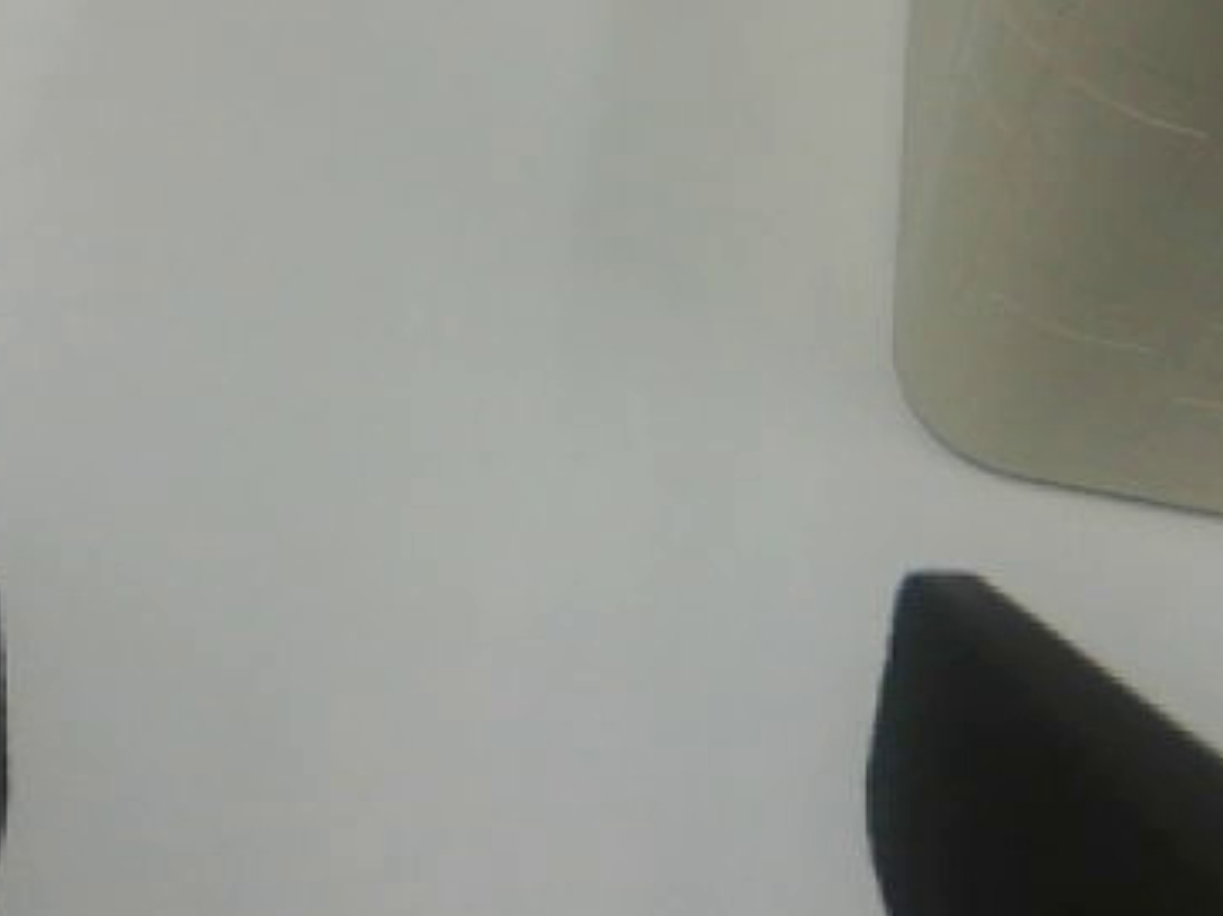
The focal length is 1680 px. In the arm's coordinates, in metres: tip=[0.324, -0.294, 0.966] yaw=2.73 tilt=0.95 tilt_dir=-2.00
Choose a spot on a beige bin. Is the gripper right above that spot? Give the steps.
Beige bin: pixel (1214, 146)
Spot straight below the gripper: below the image
Offset right in the image ≈ 0.147 m
Offset up in the image ≈ 0.146 m
Image right, in the arm's axes = (cos(yaw), sin(yaw)) = (cos(2.73), sin(2.73)) = (-0.916, 0.400)
Image up, in the arm's axes = (-sin(yaw), cos(yaw)) = (-0.400, -0.916)
Move = offset right × image right + offset up × image up = 0.147 × (-0.916, 0.400) + 0.146 × (-0.400, -0.916) = (-0.193, -0.075) m
New position = tip + move = (0.324, -0.294) + (-0.193, -0.075) = (0.131, -0.369) m
Distance to move = √((-0.193)² + (-0.075)²) = 0.207 m
Lined up (within 0.02 m)? 0.207 ≥ 0.02, so no
